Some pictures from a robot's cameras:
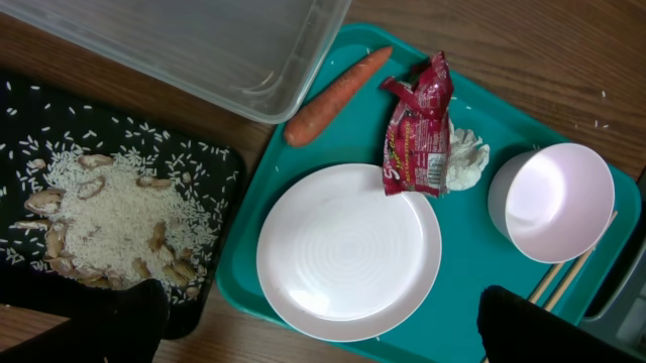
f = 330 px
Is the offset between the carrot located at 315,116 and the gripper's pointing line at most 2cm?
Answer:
yep
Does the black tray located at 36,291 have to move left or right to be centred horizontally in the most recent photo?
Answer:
right
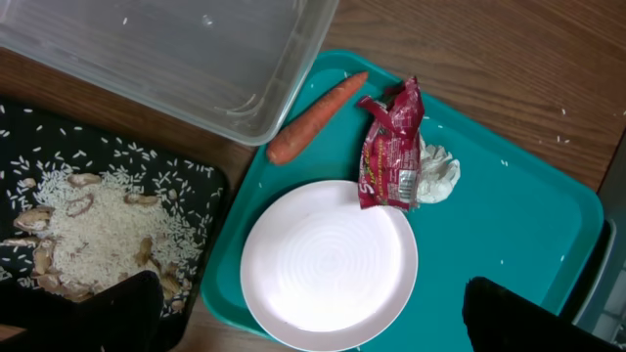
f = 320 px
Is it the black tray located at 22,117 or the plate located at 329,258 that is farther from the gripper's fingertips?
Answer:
black tray
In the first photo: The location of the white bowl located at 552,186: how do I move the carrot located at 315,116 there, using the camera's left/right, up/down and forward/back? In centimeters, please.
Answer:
26.3 to the right, then 6.3 down, then 7.0 forward
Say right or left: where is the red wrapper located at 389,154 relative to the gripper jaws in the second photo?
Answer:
right
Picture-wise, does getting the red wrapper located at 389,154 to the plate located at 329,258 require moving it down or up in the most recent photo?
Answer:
down
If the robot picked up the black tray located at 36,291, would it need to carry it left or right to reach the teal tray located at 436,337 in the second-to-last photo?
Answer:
right
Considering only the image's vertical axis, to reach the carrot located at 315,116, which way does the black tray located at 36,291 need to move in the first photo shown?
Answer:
up
